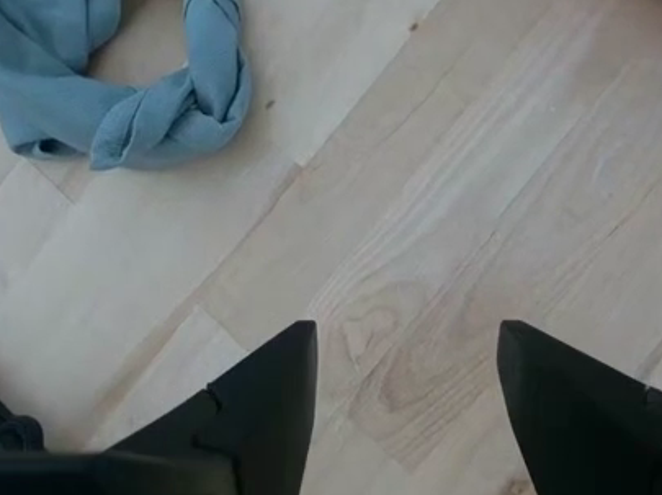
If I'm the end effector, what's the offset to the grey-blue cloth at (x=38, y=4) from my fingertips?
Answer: Left: 18.3 cm, up: 8.7 cm, forward: 20.9 cm.
